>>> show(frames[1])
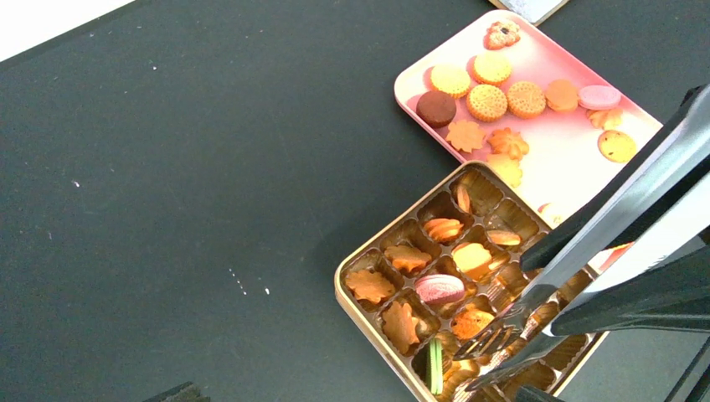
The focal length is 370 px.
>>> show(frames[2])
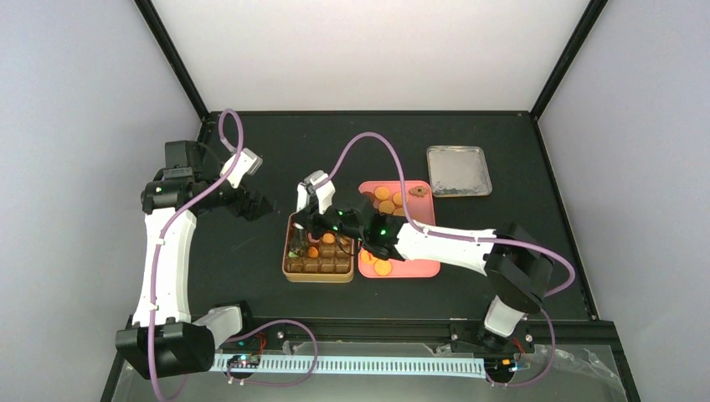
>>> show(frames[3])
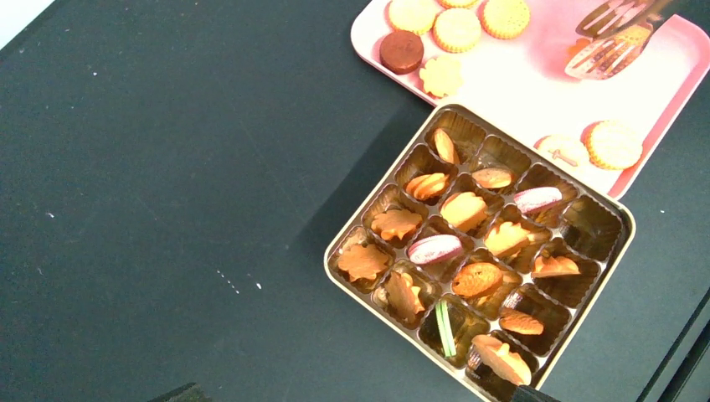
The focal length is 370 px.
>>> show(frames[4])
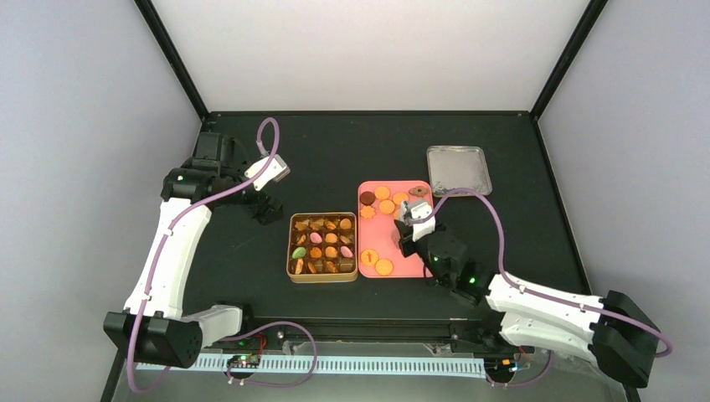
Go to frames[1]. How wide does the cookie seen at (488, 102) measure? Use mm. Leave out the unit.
49
